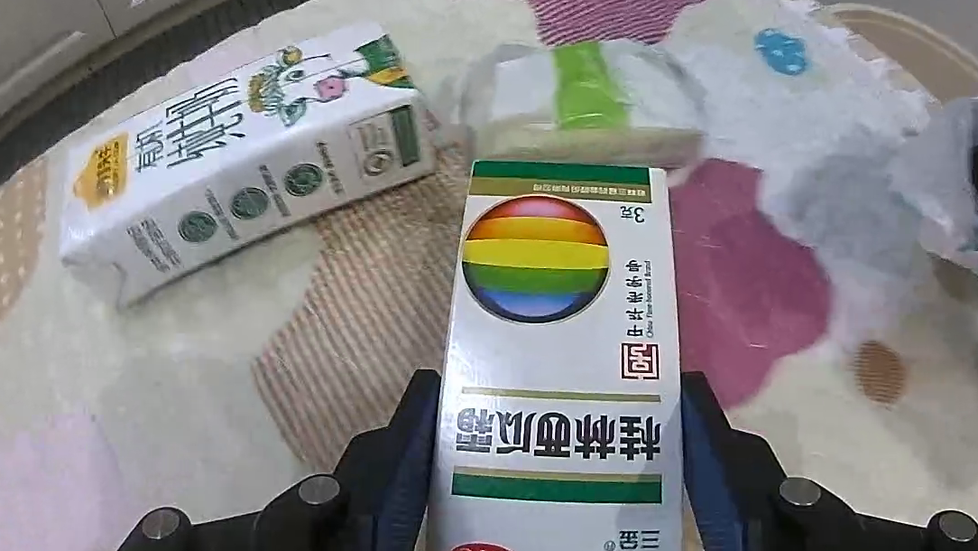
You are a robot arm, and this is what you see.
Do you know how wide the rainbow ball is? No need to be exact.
3 cm
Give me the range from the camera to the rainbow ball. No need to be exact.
13 cm
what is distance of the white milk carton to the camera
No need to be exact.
13 cm
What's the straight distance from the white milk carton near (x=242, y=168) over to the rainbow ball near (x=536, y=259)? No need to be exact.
8 cm
